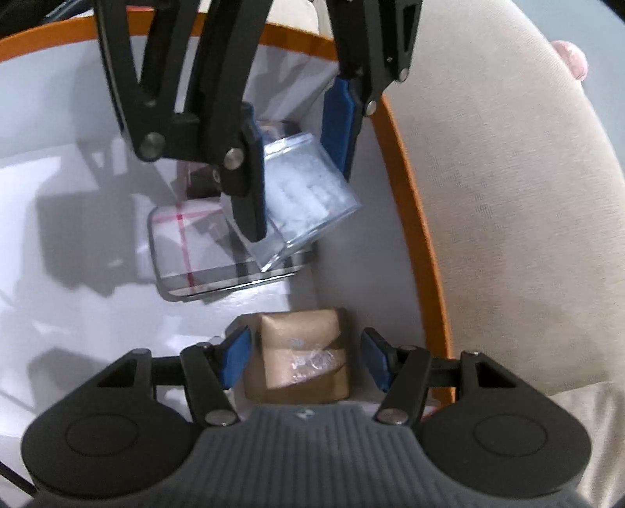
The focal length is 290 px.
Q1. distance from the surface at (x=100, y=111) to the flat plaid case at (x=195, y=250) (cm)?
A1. 10.7

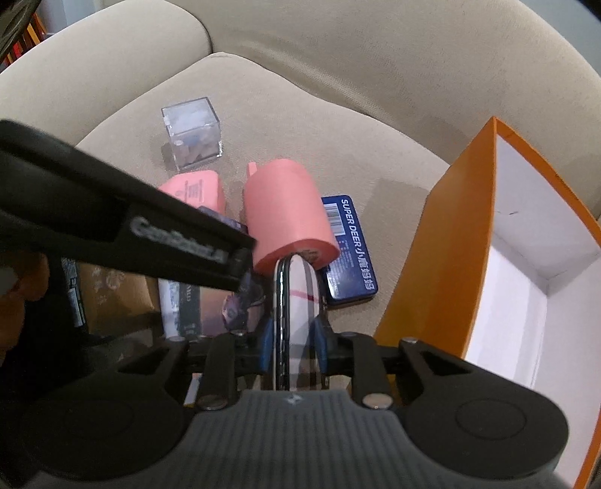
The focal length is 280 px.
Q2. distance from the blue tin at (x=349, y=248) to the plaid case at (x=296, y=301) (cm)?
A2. 7.9

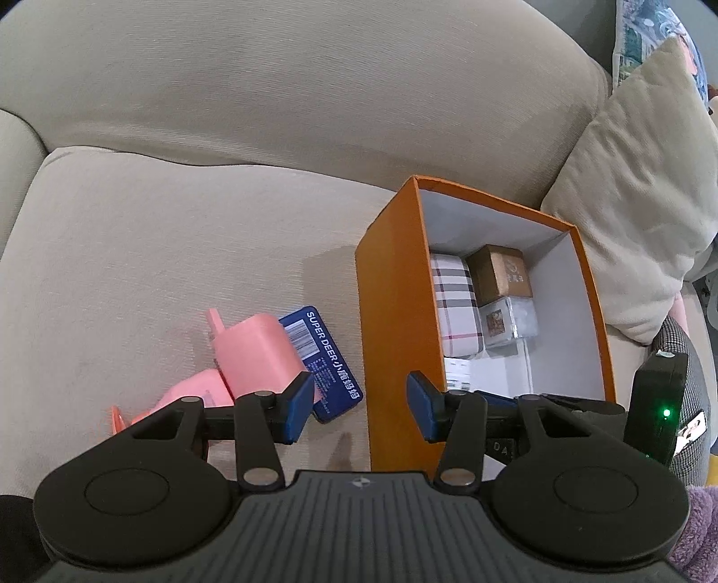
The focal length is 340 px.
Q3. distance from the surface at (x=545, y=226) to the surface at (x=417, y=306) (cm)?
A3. 17.8

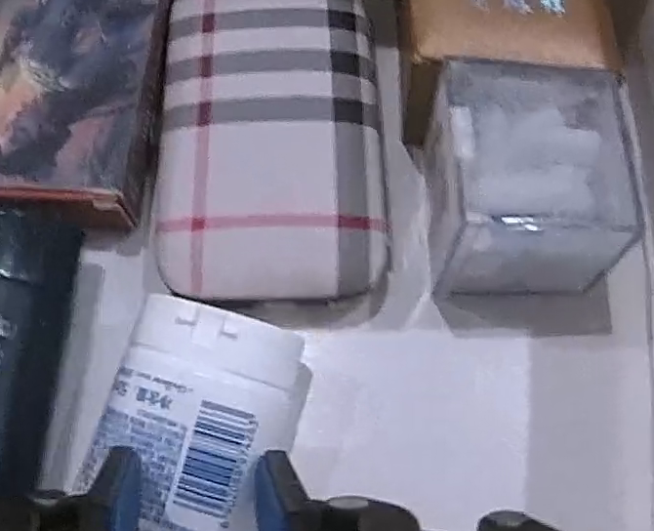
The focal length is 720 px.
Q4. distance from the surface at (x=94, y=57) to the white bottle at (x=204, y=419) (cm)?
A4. 11.5

